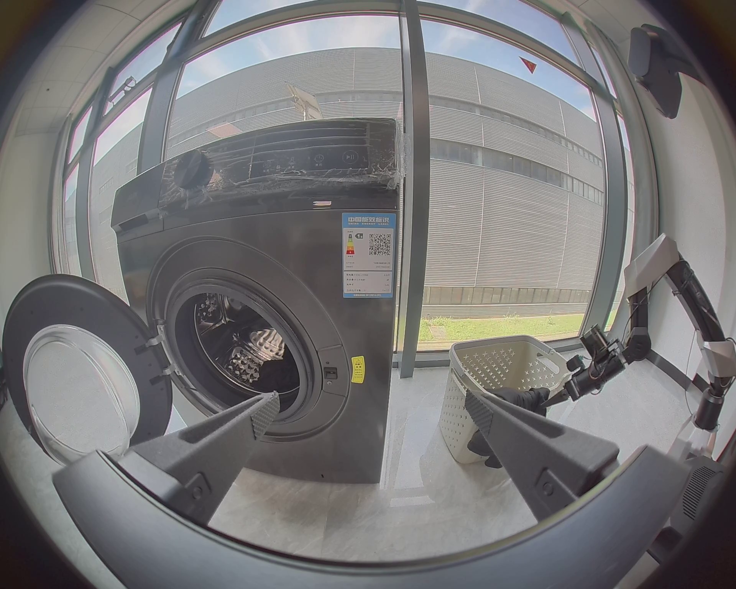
Q1. Give me the range from the camera to the point at (370,216). Report lengths in cm. Digits only.
A1. 23.6

Q2. Give me the range from the camera to the point at (466,343). Report lengths in cm. Digits only.
A2. 60.6

Q3. Give me the range from the camera to the point at (518,190). Report lengths in cm. Digits only.
A3. 77.6

Q4. Give me the range from the camera to the point at (404,280). Report lengths in cm. Digits only.
A4. 84.1

Q5. Give me the range from the camera to the point at (372,305). Report lengths in cm. Digits only.
A5. 27.2

